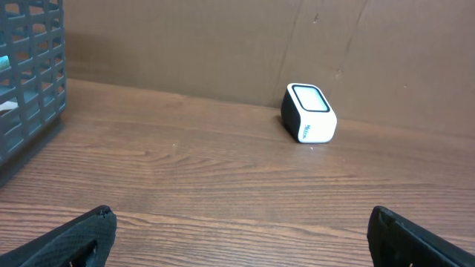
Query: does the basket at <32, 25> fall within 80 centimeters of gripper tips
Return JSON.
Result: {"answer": true}
